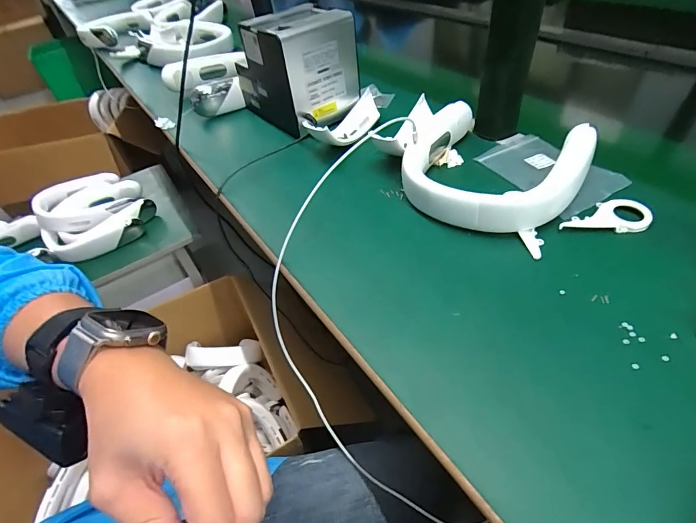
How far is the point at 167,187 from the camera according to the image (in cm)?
103.9

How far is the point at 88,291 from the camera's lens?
0.328 metres

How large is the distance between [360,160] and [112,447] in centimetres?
43.7

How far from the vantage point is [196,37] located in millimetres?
964

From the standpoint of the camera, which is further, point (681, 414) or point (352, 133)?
point (352, 133)

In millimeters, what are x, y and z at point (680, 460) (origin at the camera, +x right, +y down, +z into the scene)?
(211, 126, 238)

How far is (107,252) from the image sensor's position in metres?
0.879

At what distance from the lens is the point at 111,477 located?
19.2 centimetres

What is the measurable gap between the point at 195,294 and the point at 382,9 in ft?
3.443

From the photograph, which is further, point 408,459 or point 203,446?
point 408,459

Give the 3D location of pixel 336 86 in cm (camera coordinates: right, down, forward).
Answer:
(-1.7, -26.9, 57.7)

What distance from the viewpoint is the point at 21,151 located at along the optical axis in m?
1.499

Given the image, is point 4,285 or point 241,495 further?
point 4,285

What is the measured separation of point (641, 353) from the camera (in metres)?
0.291

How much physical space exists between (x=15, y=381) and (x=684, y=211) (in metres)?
0.626

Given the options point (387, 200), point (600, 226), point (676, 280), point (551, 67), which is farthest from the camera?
point (551, 67)

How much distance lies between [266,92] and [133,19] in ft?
2.993

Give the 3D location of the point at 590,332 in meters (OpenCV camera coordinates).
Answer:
(0.205, 0.060, 0.315)

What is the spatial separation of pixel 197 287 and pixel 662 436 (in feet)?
2.985

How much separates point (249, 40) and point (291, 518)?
618 millimetres

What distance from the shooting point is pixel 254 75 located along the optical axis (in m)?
0.606

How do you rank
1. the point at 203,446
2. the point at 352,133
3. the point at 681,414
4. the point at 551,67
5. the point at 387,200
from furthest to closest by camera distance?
the point at 551,67
the point at 352,133
the point at 387,200
the point at 681,414
the point at 203,446

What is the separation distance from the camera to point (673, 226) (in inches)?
14.76
